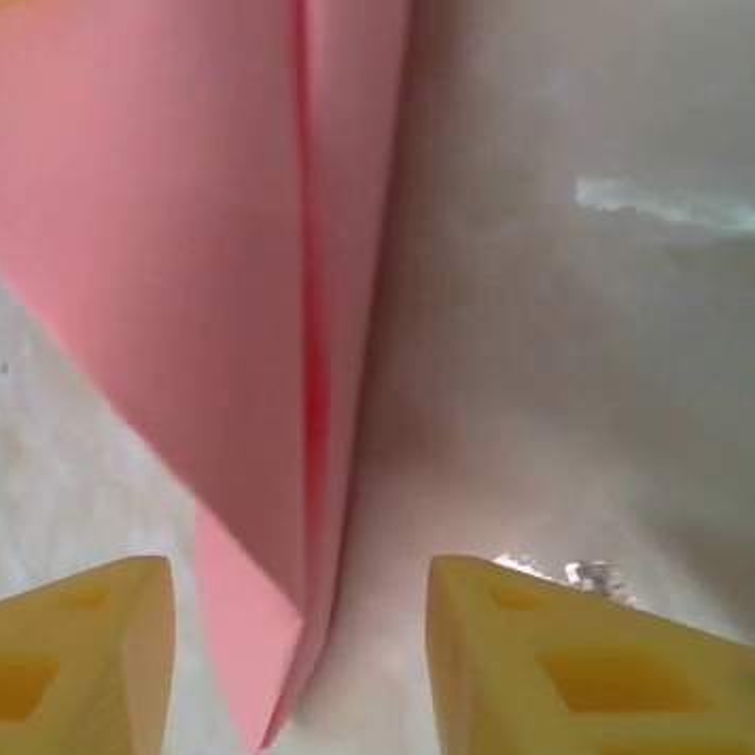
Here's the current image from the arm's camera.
Aligning with the pink paper sheet near [157, 138]. Lateral correction? Vertical correction (inches)? left 0.7 inches; up 1.8 inches
Forward distance along the approach axis, fingertips to the pink paper sheet near [157, 138] (inches)? around 1.0 inches
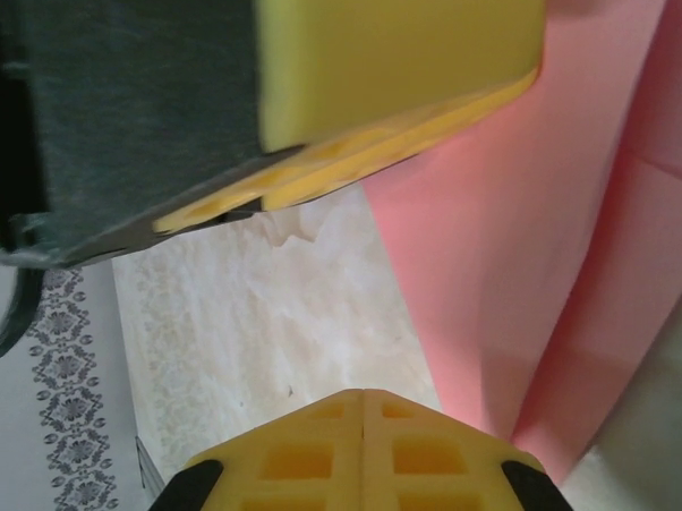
Aligning with the pink paper near [658, 227]. Lateral correction? Vertical correction (inches)? right 1.9 inches; up 1.7 inches
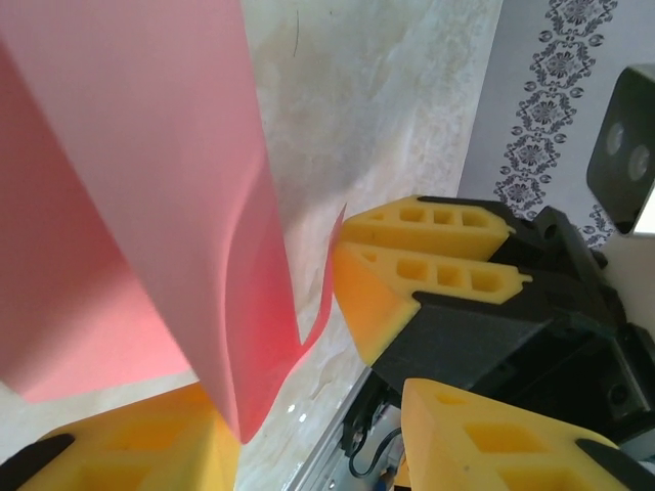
Aligning with the pink-red paper near [141, 84]. Lateral correction? Vertical correction (inches)? left 1.7 inches; up 2.6 inches
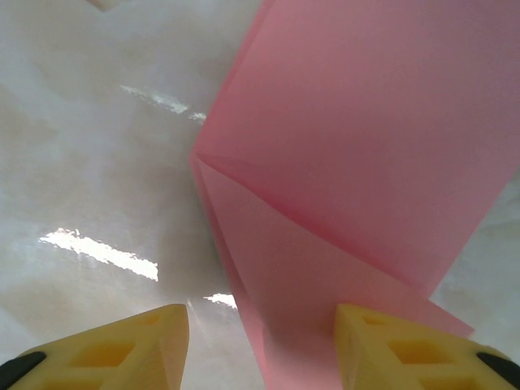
Aligning with the pink-red paper near [356, 149]. Lateral correction? Vertical correction (inches)? right 1.2 inches; up 1.7 inches
